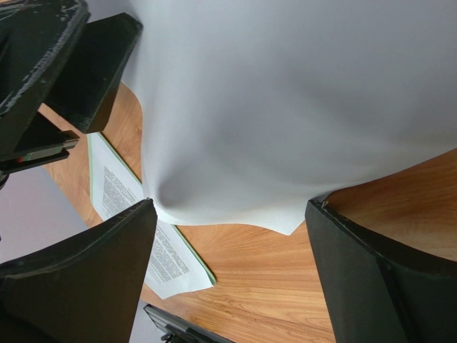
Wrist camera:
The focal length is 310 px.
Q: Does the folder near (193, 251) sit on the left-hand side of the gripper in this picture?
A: Yes
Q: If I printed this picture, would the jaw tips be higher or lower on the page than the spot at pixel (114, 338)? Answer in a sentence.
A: In the picture, the jaw tips appear higher than the spot at pixel (114, 338).
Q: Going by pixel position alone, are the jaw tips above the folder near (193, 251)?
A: Yes.
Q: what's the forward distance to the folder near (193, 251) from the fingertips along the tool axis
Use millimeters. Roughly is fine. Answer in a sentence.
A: Counting only the direction the gripper points, the folder near (193, 251) is ahead of the jaw tips by 52 mm.
